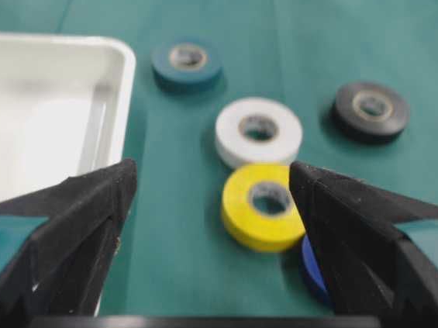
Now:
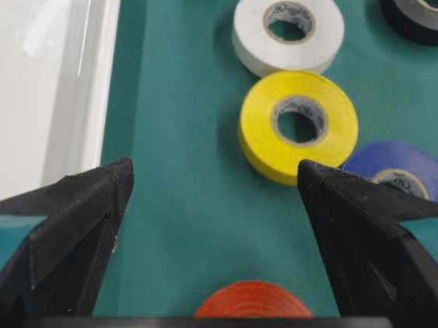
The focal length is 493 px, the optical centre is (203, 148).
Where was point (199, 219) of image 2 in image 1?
[190, 279]
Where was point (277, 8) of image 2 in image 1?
[249, 118]
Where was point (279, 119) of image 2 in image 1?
[254, 199]
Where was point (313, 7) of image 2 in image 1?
[277, 117]
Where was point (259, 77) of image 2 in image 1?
[236, 168]
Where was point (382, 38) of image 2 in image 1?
[334, 141]
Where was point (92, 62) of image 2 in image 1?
[106, 154]
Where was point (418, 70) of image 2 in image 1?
[364, 164]
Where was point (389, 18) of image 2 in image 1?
[338, 126]
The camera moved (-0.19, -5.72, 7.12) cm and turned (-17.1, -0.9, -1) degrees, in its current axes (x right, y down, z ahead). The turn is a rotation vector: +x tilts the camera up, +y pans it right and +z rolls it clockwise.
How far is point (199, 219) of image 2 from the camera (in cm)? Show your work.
Same point in image 1: (190, 279)
Lens distortion: small
Without the rotation = (190, 279) rotated by (17.1, 0.9, 1) degrees = (197, 129)
Disparity in y = 129 - 219 = -90 px
Pixels from centre = 129 - 148 = -19 px
Depth = (focal length · move down - pixels from centre · move ahead) / disparity = (493 · (-5.72) - (-19) · 7.12) / (-90) = (-2819.96 - (-135.28)) / (-90) = -2684.68 / (-90) = 29.8 cm
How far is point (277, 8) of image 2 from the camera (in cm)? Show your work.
Same point in image 1: (249, 118)
Lens distortion: small
Without the rotation = (249, 118) rotated by (17.1, 0.9, 1) degrees = (262, -36)
Disparity in y = -36 - 8 = -44 px
Pixels from centre = -36 - 148 = -184 px
Depth = (focal length · move down - pixels from centre · move ahead) / disparity = (493 · (-5.72) - (-184) · 7.12) / (-44) = (-2819.96 - (-1310.08)) / (-44) = -1509.88 / (-44) = 34.3 cm
